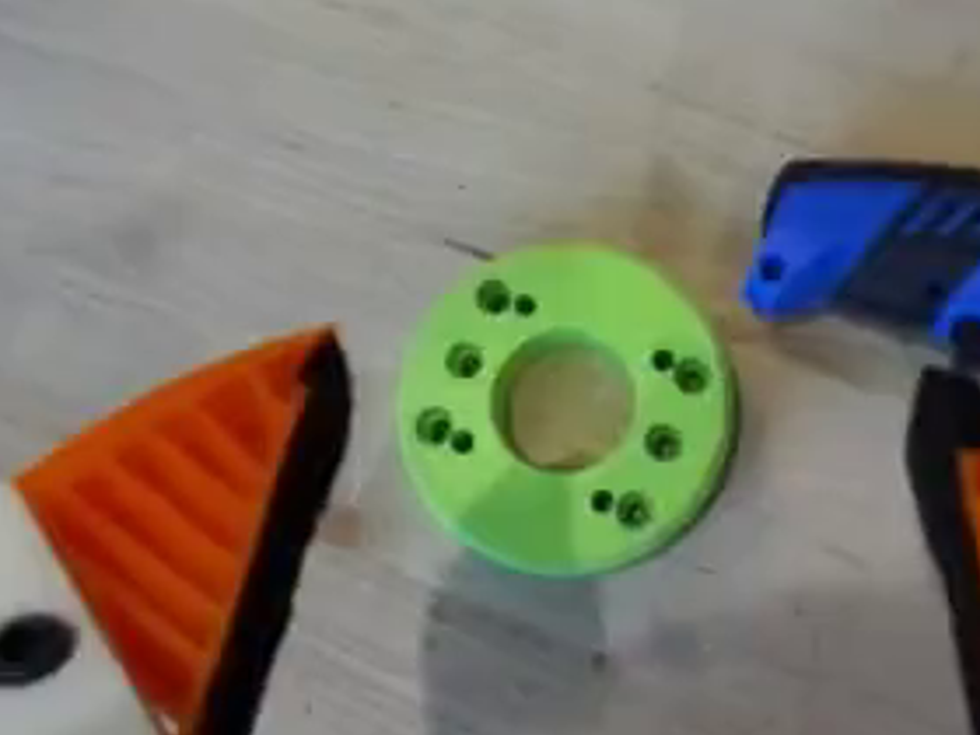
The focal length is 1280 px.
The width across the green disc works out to 88 millimeters.
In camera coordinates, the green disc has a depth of 341 millimeters.
